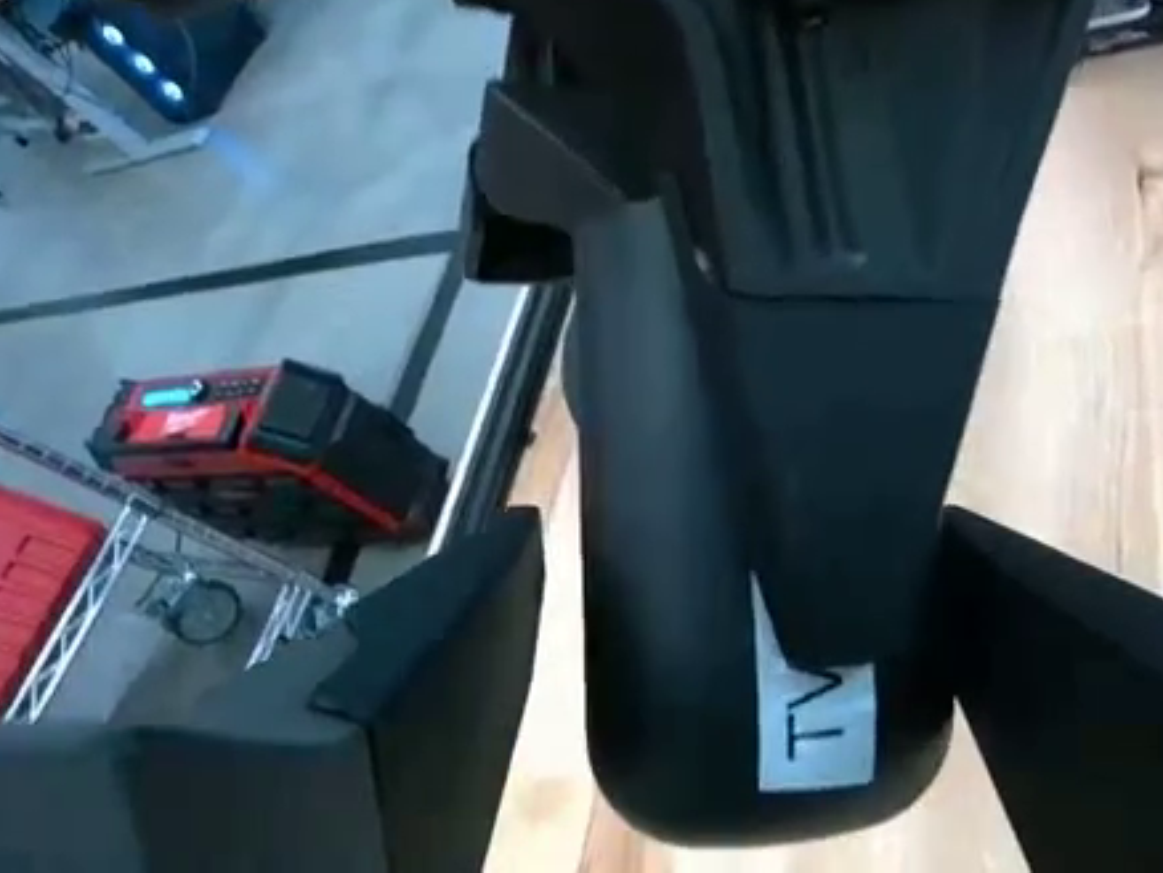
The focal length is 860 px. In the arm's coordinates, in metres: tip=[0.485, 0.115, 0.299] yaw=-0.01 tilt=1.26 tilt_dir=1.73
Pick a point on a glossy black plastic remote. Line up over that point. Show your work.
Glossy black plastic remote: at (673, 603)
Where the gripper would land: (742, 551)
Gap right in the picture ≈ -0.002 m
Gap up in the picture ≈ -0.018 m
Picture right, in the arm's axes = (cos(yaw), sin(yaw)) = (cos(-0.01), sin(-0.01)) = (1.000, -0.010)
Picture up, in the arm's axes = (-sin(yaw), cos(yaw)) = (0.010, 1.000)
Move = gap right × picture right + gap up × picture up = -0.002 × (1.000, -0.010) + (-0.018) × (0.010, 1.000) = (-0.002, -0.018) m
New position = tip + move = (0.485, 0.115) + (-0.002, -0.018) = (0.483, 0.097) m
Distance to move = √((-0.002)² + (-0.018)²) = 0.018 m
Lined up already (within 0.02 m)? 0.018 < 0.02, so yes
